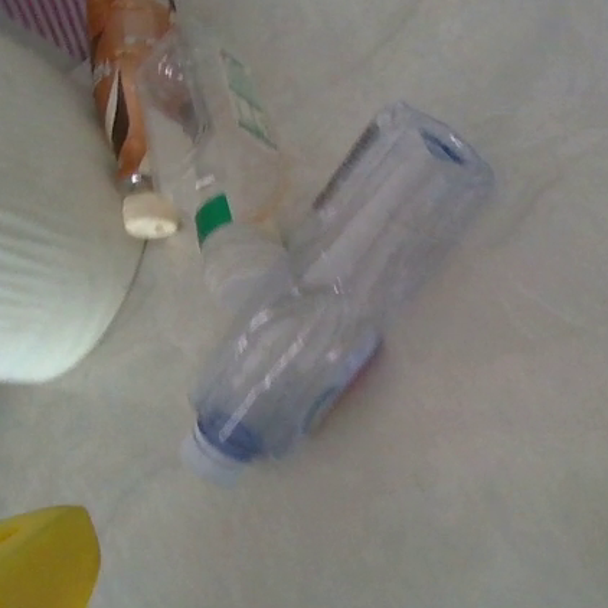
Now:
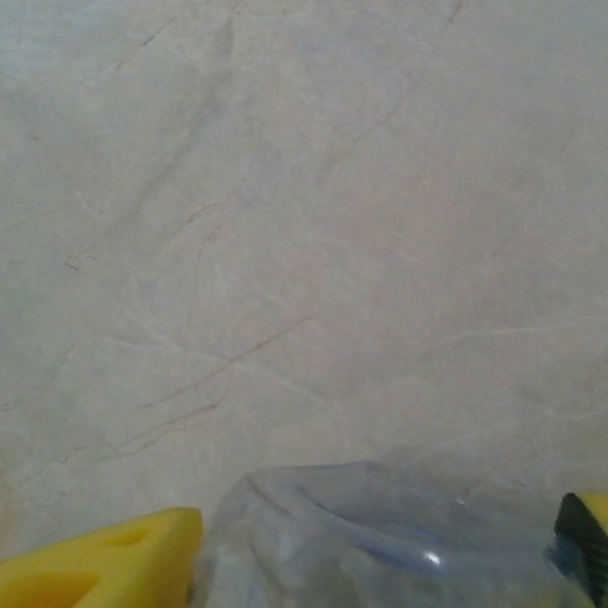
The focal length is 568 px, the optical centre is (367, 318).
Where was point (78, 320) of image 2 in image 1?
[330, 108]
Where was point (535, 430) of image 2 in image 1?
[504, 151]
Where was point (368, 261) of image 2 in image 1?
[459, 85]
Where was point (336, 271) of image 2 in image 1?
[445, 89]
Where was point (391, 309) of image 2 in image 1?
[463, 104]
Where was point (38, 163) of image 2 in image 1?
[325, 37]
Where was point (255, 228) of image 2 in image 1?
[416, 69]
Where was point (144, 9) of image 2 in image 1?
out of view
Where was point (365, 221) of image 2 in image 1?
[462, 68]
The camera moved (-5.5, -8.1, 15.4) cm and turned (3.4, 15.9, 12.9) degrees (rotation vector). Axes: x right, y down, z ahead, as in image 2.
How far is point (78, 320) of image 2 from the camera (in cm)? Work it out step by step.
Same point in image 1: (330, 108)
Lens distortion: small
Corrected for the turn = (330, 108) rotated by (-3.4, -15.9, -12.9) degrees = (122, 165)
Shift in y = 165 - 320 = -155 px
Pixels from centre = 165 - 318 = -153 px
Depth = (focal length * move down - pixels from centre * move ahead) / shift = (568 * (-8.1) - (-153) * 15.4) / (-155) = (-4600.8 - (-2356.2)) / (-155) = -2244.6 / (-155) = 14.5 cm
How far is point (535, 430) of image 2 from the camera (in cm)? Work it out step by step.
Same point in image 1: (504, 151)
Lens distortion: small
Corrected for the turn = (504, 151) rotated by (-3.4, -15.9, -12.9) degrees = (309, 182)
Shift in y = 182 - 430 = -248 px
Pixels from centre = 182 - 318 = -136 px
Depth = (focal length * move down - pixels from centre * move ahead) / shift = (568 * (-8.1) - (-136) * 15.4) / (-248) = (-4600.8 - (-2094.4)) / (-248) = -2506.4 / (-248) = 10.1 cm
